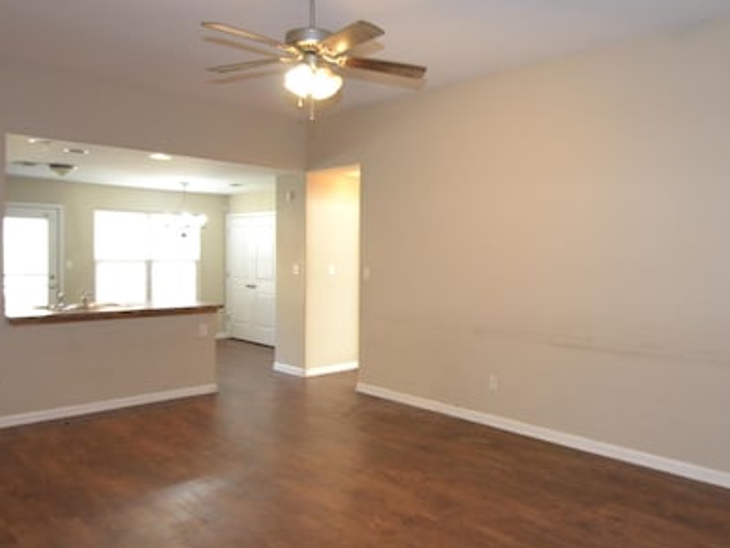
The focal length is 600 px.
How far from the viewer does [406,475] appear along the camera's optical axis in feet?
12.5

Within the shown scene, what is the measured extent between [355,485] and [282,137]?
4.05 metres

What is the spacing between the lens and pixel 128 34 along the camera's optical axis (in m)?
4.23

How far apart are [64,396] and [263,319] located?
4.02m

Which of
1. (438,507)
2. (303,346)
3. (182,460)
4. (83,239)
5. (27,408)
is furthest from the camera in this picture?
(83,239)

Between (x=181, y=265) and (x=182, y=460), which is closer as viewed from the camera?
(x=182, y=460)

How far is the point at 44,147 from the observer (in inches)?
231

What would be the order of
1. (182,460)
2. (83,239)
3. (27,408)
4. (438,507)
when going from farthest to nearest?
(83,239), (27,408), (182,460), (438,507)

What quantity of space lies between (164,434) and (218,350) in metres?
4.11

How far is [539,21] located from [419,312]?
2767 mm

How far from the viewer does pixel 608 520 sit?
3048 mm

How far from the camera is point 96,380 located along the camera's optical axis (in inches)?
218

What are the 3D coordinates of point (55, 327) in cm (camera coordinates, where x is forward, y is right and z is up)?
(531, -251, -44)

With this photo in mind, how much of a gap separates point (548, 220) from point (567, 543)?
2.37 metres

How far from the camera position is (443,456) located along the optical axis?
4.14m

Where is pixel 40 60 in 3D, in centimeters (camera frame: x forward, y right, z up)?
(500, -248, 166)

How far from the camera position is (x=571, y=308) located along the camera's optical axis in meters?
4.25

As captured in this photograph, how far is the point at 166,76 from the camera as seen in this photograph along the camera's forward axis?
5.18 metres

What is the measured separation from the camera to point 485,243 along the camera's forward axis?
4.89 metres

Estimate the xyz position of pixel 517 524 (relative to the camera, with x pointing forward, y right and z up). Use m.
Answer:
(3.06, 0.81, -1.32)

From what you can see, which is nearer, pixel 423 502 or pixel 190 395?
pixel 423 502

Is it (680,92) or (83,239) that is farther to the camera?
(83,239)

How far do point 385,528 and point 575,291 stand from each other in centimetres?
218
